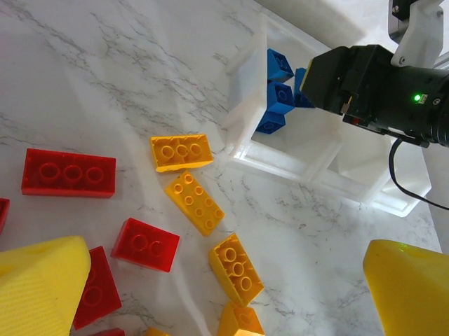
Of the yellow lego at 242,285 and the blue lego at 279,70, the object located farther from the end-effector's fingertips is the blue lego.
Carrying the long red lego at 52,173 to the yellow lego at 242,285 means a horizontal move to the right in the frame.
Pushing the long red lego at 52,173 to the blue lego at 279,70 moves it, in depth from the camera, farther
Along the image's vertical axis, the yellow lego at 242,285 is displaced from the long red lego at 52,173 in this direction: down.
